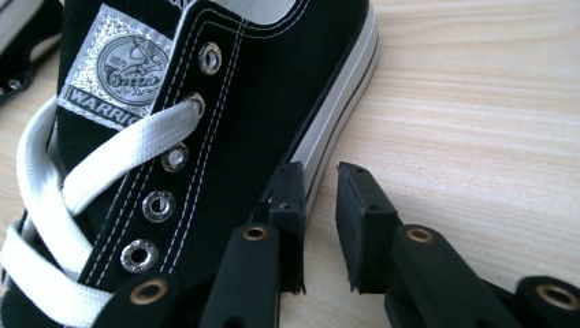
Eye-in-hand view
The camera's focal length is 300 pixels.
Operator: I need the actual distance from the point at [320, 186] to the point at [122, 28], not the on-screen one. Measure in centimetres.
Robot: Close to 9.7 cm.
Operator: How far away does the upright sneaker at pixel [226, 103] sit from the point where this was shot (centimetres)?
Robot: It's about 11.5 cm away.
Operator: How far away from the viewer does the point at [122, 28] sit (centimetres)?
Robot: It's about 9.9 cm away.
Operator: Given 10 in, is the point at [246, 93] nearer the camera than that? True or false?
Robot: true
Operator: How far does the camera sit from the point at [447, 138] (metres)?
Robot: It's about 0.127 m away.
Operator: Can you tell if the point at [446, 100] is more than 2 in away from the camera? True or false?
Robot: true
